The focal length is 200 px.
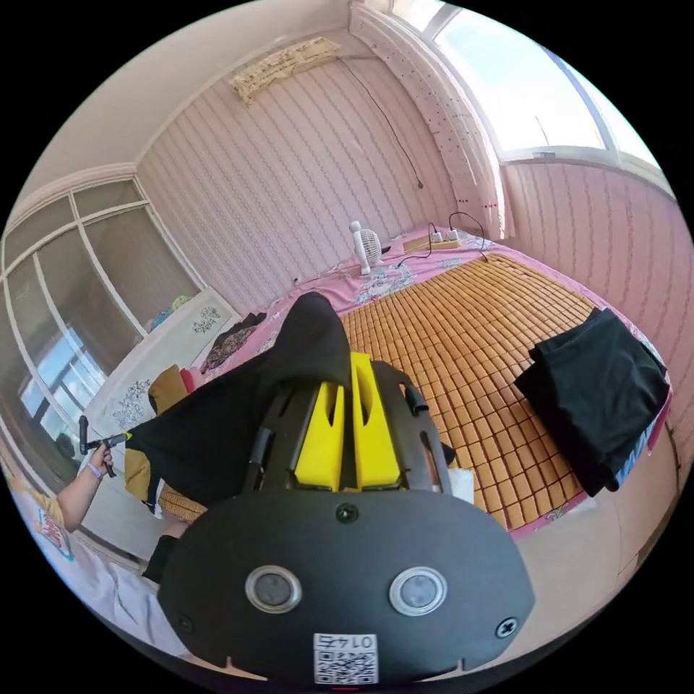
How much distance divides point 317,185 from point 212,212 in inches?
39.77

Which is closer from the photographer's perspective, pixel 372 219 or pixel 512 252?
pixel 512 252

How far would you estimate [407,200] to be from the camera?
4.575 feet

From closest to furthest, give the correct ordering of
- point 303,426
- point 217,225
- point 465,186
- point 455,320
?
point 303,426, point 455,320, point 465,186, point 217,225

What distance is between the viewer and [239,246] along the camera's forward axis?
1603 mm

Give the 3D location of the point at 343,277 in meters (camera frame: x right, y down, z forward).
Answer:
(-0.031, -0.506, 1.288)

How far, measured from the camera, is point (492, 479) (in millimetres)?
226

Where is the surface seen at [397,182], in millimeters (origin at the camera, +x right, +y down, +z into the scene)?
(414, -1434, 1307)

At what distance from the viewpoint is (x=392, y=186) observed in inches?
52.40

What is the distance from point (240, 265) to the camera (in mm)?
1722

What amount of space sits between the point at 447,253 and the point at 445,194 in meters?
1.085

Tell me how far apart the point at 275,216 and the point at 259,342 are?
116.0 cm

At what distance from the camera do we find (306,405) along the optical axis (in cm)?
8.1

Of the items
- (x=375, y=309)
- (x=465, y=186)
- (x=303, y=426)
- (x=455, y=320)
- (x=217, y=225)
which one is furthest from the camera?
(x=217, y=225)

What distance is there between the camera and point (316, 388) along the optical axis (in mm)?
89

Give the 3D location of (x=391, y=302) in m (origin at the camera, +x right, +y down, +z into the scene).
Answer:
(0.167, -0.201, 0.763)

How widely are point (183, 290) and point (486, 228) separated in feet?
9.213

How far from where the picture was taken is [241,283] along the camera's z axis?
1836 millimetres

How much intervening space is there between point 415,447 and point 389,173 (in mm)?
1963

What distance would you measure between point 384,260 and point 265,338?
88.2cm

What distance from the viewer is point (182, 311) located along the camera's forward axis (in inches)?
56.52

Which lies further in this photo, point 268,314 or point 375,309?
point 268,314
